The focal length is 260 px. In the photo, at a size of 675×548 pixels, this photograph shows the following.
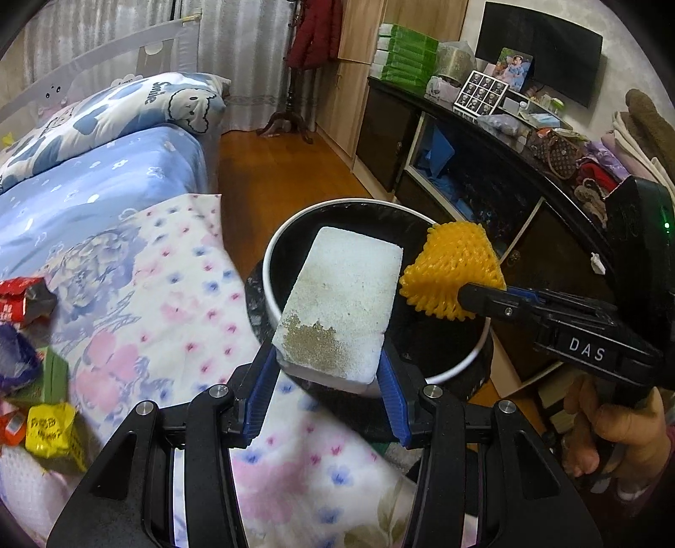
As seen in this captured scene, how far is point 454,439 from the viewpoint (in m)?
0.054

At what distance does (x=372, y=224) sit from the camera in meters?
0.286

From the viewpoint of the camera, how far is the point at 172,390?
0.150 m

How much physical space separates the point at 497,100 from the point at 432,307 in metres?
1.213

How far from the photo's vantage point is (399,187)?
112.8cm

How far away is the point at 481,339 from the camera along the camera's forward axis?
6.87 inches

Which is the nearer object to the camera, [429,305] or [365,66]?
[429,305]

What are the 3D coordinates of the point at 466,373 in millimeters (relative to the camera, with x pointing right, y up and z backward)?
(105, -72, -163)

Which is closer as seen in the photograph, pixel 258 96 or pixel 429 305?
pixel 429 305

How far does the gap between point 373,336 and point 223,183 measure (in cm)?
150.0

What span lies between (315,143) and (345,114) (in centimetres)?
44.7

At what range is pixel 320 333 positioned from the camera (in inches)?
4.27

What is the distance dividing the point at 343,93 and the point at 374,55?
1.455ft

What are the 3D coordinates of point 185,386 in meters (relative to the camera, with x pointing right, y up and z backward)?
(-0.099, -0.078, -0.155)

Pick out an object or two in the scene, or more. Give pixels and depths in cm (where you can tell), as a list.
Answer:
- bed (127,190): 34.0 cm
- yellow wrapper (52,431)
- white foam block (341,304): 11.6 cm
- round bin (271,252): 20.7 cm
- green box (52,374)
- dark cabinet (484,169): 69.6 cm

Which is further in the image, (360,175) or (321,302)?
(360,175)

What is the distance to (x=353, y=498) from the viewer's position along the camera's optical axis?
0.401ft

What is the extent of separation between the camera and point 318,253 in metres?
0.132
